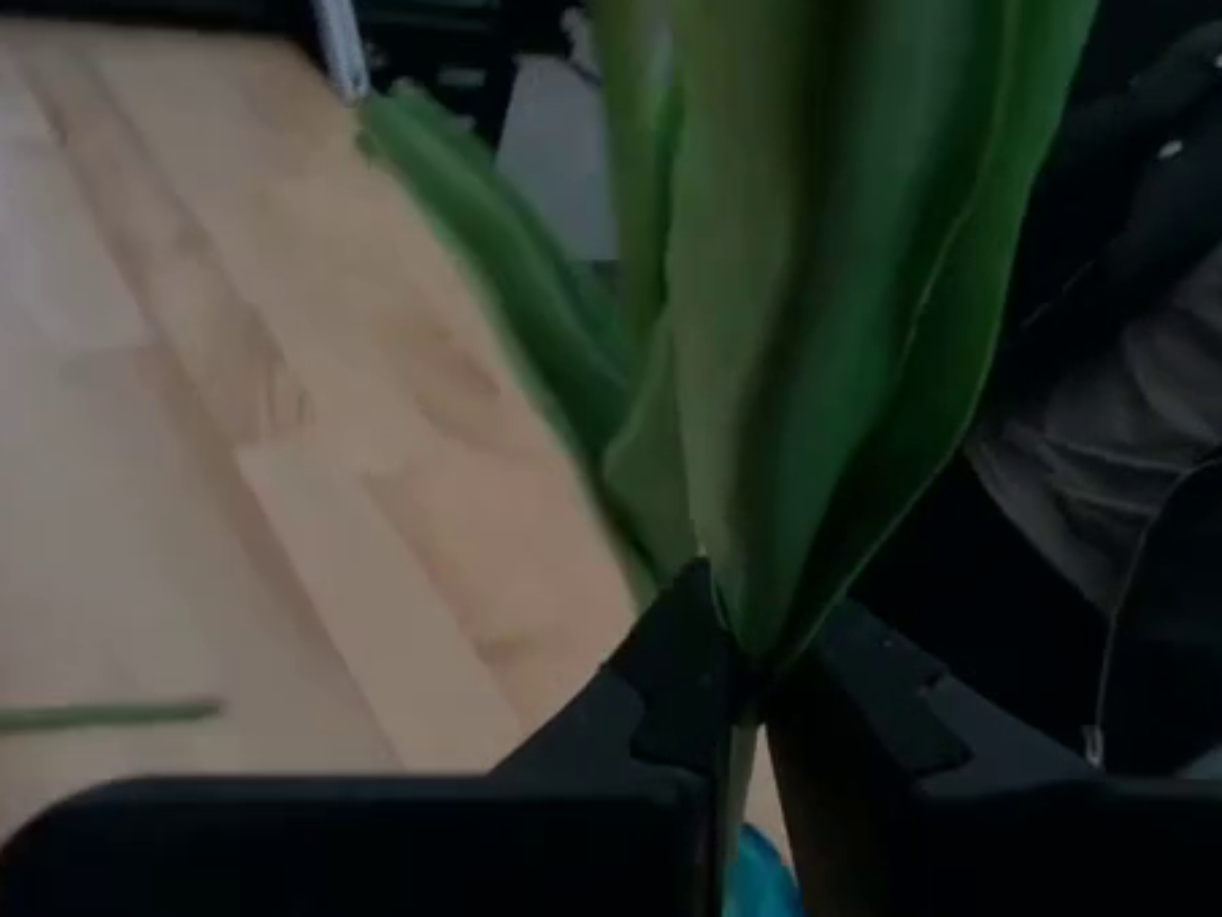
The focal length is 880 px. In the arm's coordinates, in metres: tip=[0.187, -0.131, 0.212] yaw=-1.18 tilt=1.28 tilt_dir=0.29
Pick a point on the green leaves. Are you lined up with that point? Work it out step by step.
Green leaves: at (823, 285)
Where the gripper would land if it went straight down: (759, 603)
Error right in the picture ~ -0.012 m, ignoring height (the point only appears right of the landing spot because of the viewpoint)
Error up in the picture ~ -0.008 m, ignoring height (the point only appears above the landing spot because of the viewpoint)
Picture right, in the arm's axes = (cos(yaw), sin(yaw)) = (cos(-1.18), sin(-1.18)) = (0.381, -0.925)
Picture up, in the arm's axes = (-sin(yaw), cos(yaw)) = (0.925, 0.381)
Move = error right * picture right + error up * picture up = -0.012 * (0.381, -0.925) + (-0.008) * (0.925, 0.381) = (-0.012, 0.008) m
Target = tip + move = (0.187, -0.131) + (-0.012, 0.008) = (0.175, -0.123) m
Distance to move = sqrt((-0.012)**2 + 0.008**2) = 0.014 m
Lined up (within 0.02 m)? 0.014 < 0.02, so yes
